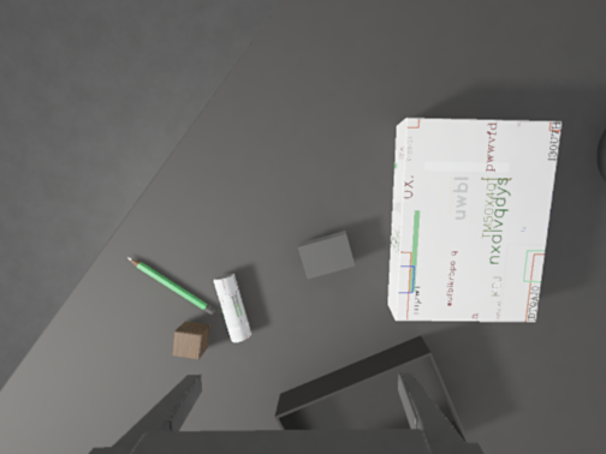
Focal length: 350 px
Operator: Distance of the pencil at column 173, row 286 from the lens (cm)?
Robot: about 38.8 cm
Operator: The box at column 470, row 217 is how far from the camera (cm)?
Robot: about 31.4 cm
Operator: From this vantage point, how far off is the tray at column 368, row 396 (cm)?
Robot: about 39.0 cm
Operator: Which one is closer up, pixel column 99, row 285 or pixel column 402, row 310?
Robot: pixel column 402, row 310
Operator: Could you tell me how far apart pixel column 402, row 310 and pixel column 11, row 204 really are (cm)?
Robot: about 142.8 cm
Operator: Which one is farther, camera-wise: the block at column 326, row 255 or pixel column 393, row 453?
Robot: the block at column 326, row 255
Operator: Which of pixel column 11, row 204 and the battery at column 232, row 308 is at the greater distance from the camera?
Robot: pixel column 11, row 204
